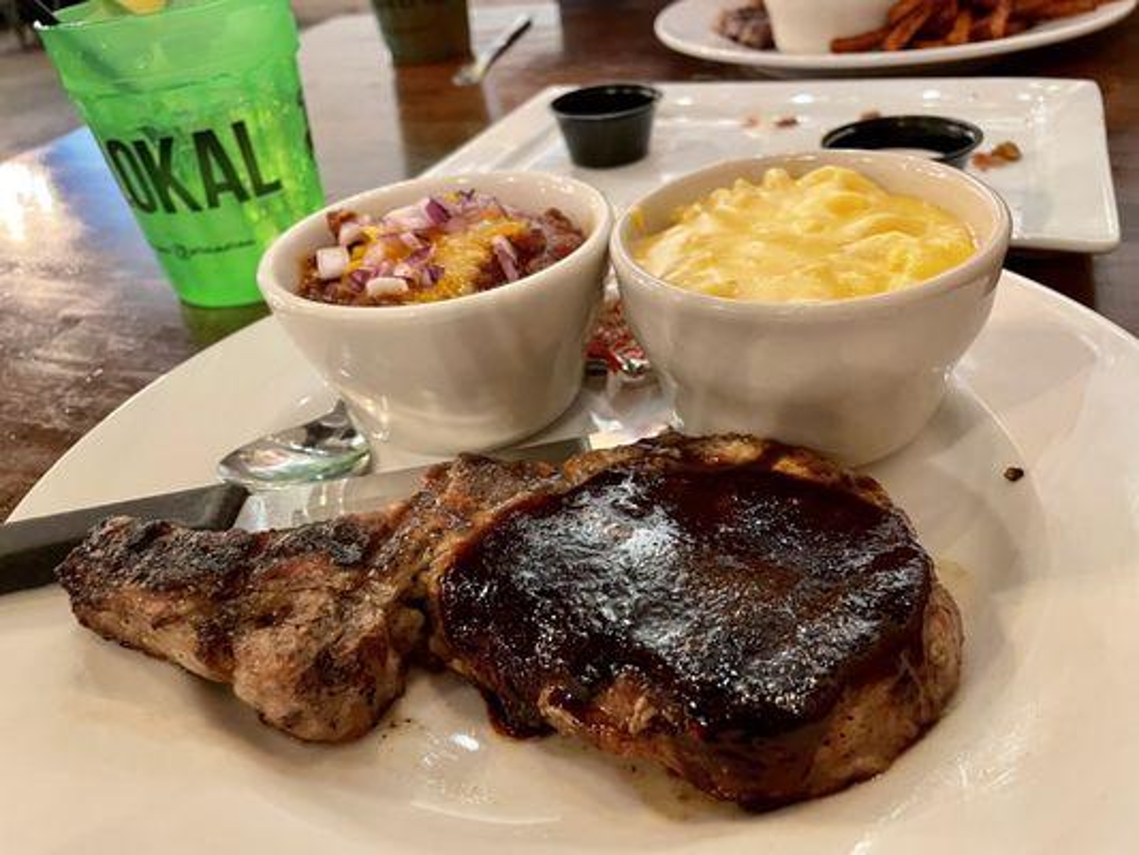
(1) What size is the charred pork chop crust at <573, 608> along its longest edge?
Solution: Around 19 centimetres long.
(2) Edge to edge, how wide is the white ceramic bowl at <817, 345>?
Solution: Close to 8 centimetres.
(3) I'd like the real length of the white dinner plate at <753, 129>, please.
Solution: Roughly 26 centimetres.
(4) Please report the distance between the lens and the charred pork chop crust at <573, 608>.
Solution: The depth is 32 centimetres.
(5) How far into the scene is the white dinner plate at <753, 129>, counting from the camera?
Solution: Roughly 63 centimetres from the viewpoint.
